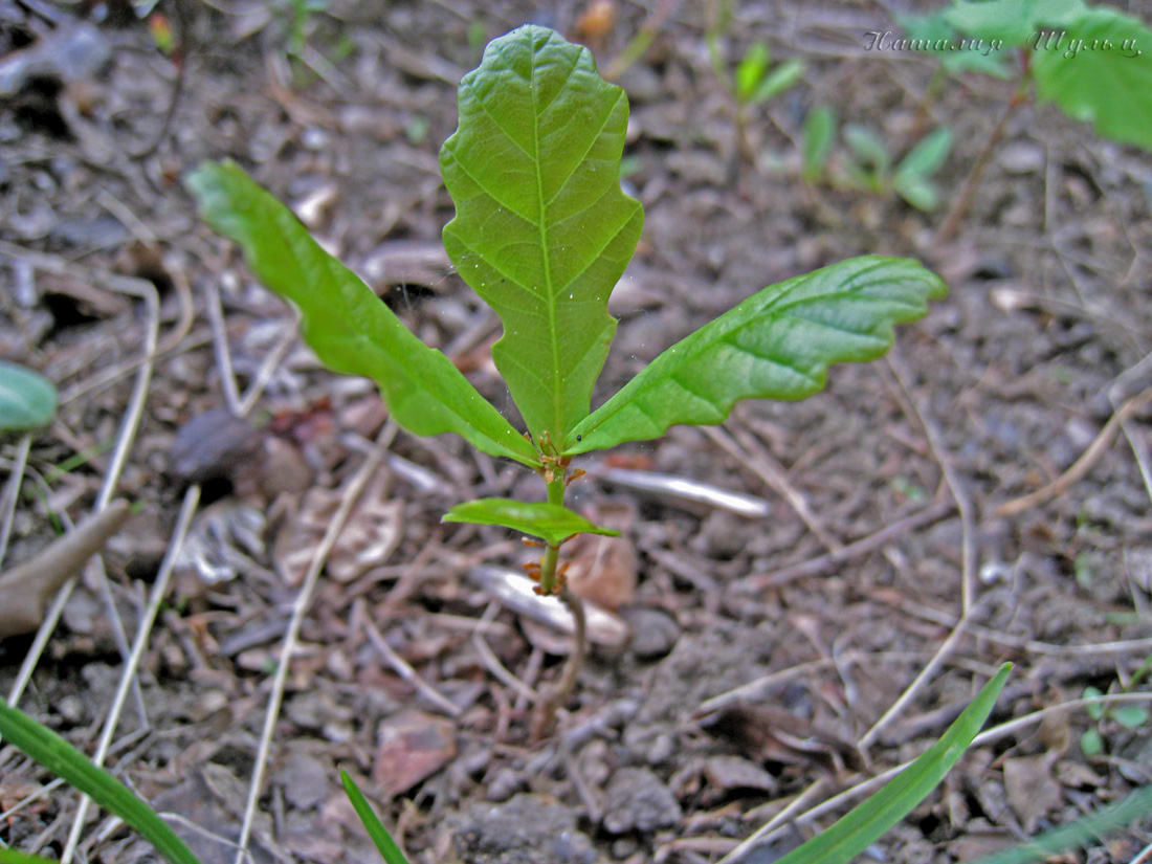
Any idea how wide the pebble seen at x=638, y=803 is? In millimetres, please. 11 millimeters.
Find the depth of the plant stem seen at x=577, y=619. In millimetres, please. 173 millimeters.
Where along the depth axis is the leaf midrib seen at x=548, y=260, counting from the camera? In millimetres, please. 152 millimeters.
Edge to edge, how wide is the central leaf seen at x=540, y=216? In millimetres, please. 29 millimeters.
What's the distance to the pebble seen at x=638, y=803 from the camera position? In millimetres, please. 180 millimeters.
